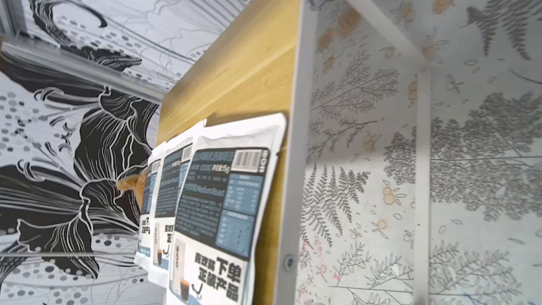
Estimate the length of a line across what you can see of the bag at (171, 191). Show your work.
Actual span ≈ 13.6 cm
Endpoints: (150, 281), (186, 130)
Span in the image = sqrt((186 - 150)^2 + (281 - 130)^2) = 155 px
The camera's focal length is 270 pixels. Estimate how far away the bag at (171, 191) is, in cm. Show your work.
Depth = focal length * actual span / span in the image = 270 * 13.6 / 155 = 23.7 cm
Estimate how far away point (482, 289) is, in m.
0.194
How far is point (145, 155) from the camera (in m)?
0.803
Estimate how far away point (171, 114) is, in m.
0.302
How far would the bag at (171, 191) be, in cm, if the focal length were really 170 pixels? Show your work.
Depth = focal length * actual span / span in the image = 170 * 13.6 / 155 = 14.9 cm
